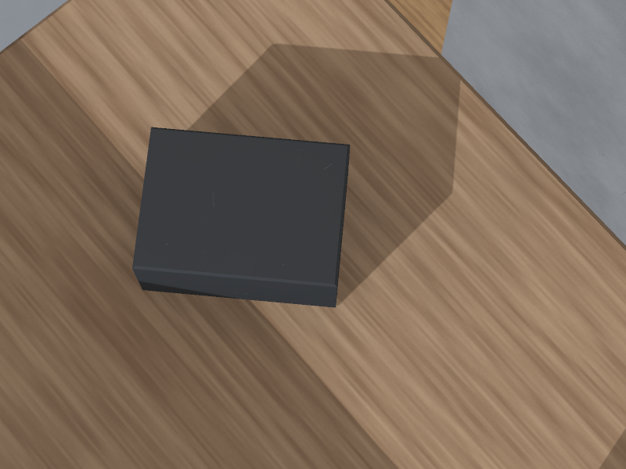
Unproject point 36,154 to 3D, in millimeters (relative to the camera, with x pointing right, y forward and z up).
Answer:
(-94, 484, 27)

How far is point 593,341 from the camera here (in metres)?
0.466

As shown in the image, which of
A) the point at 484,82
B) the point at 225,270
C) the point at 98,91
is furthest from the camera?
the point at 484,82

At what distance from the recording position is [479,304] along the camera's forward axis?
46.9 cm

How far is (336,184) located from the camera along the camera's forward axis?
45.0 centimetres

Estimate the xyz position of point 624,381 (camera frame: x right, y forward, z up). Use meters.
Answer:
(0.101, 0.462, -0.047)

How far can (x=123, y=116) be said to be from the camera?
0.488 metres

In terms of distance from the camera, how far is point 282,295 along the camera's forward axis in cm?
45.9

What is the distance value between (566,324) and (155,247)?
13.6 centimetres

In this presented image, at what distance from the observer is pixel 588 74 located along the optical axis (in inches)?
30.94

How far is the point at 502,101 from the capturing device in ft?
3.009

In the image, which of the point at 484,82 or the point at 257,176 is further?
the point at 484,82

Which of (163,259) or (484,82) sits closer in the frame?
(163,259)

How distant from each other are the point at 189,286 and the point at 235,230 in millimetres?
27

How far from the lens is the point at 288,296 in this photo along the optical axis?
1.507ft

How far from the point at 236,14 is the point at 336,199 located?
89 mm

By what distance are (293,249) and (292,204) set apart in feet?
0.048
